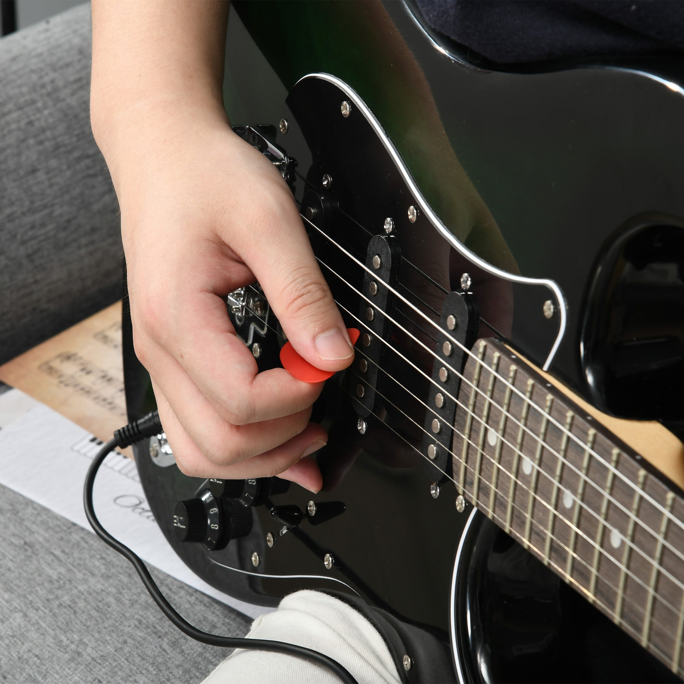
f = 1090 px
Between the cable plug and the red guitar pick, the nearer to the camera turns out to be the red guitar pick.
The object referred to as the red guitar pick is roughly 0.030 m long.
